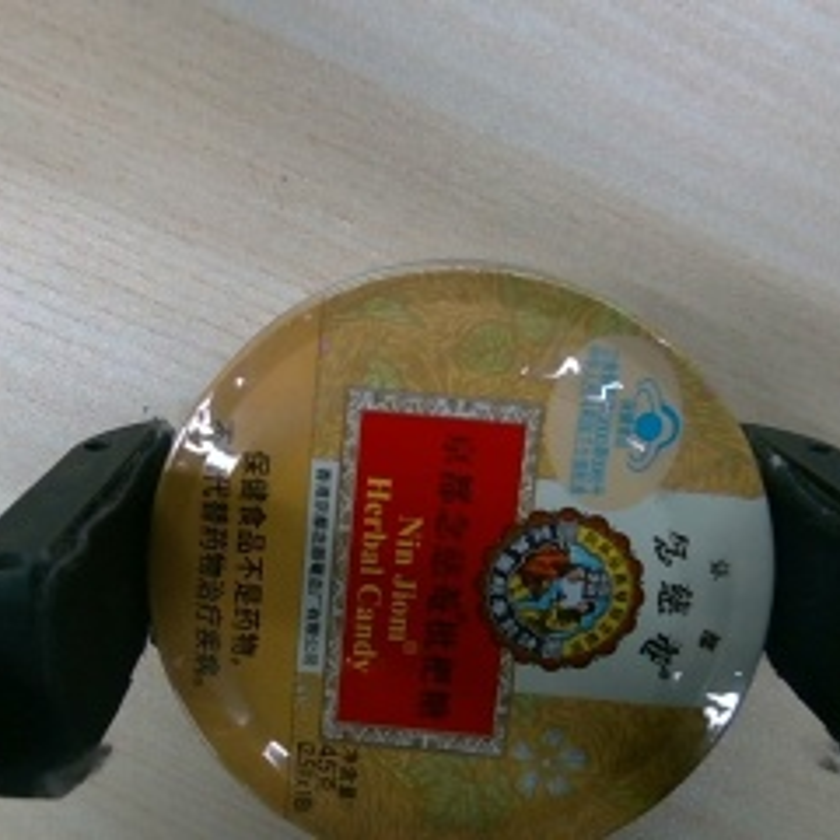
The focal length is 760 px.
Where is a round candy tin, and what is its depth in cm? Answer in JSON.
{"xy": [460, 575], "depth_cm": 8.1}
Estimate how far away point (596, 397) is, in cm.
6.8
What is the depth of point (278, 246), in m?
0.105
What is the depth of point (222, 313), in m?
0.107
